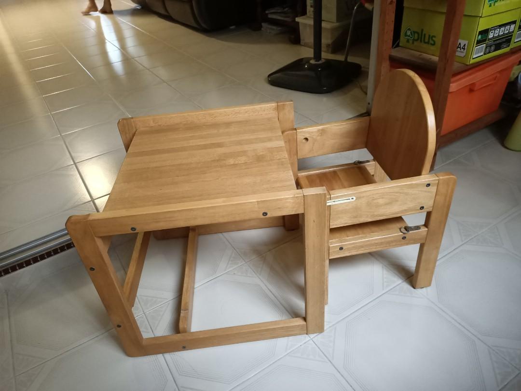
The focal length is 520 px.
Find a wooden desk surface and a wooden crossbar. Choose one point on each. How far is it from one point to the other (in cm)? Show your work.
Wooden desk surface: pixel (202, 163), depth ≈ 118.4 cm
Wooden crossbar: pixel (225, 337), depth ≈ 120.1 cm
Difference in the image plane ≈ 40.4 cm
Depth difference = 120.1 - 118.4 = 1.7 cm
Straight-line distance = √(difference in the image plane² + depth difference²) = √(40.4² + 1.7²) = 40.4 cm
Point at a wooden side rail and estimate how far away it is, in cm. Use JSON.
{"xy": [197, 213], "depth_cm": 101.1}
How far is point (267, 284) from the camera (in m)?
1.36
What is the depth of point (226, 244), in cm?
151.1
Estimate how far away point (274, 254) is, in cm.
145.2
